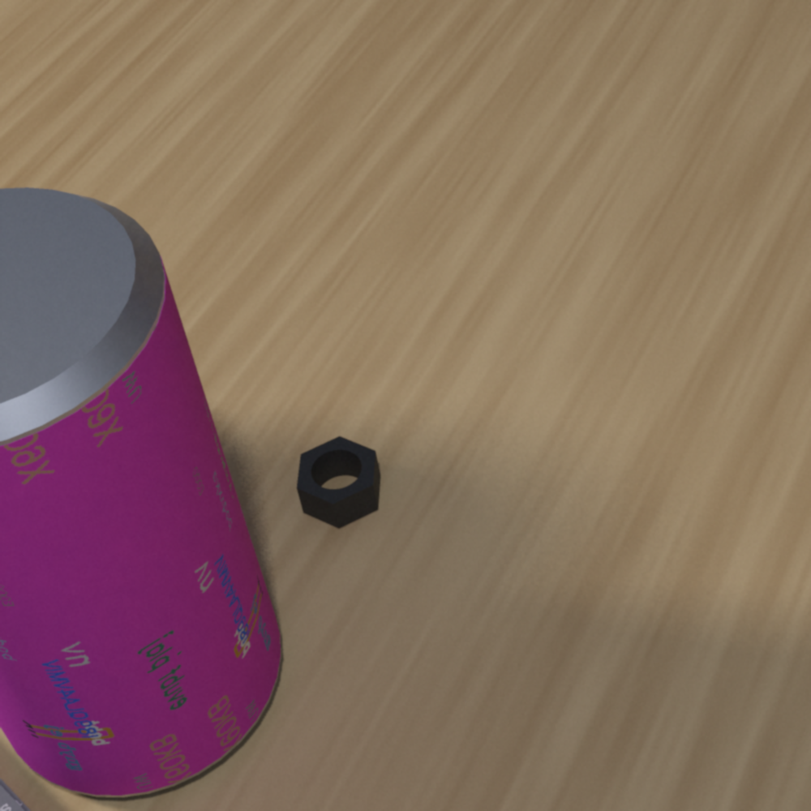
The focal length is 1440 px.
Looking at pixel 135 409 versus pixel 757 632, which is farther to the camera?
pixel 757 632

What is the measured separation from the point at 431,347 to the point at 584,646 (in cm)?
10.6

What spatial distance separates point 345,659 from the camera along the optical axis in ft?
1.094

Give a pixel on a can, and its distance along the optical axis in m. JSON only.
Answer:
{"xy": [115, 517], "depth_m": 0.252}

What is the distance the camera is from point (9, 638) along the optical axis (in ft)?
0.877

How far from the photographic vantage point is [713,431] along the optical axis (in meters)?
0.367

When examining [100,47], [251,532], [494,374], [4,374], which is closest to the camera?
[4,374]

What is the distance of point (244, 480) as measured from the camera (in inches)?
14.74

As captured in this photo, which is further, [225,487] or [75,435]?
[225,487]

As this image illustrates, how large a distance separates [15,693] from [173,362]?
3.16 inches

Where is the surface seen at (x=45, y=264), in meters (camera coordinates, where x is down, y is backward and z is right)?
(-0.025, -0.251, -0.063)

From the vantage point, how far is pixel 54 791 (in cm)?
31.9

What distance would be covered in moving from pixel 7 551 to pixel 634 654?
14.7 cm

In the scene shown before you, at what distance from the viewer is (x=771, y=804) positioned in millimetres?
297

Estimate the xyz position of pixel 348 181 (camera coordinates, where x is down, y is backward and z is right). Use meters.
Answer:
(-0.071, -0.455, -0.018)

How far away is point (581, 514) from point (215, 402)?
107 millimetres

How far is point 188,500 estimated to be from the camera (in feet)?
0.877

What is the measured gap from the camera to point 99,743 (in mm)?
295
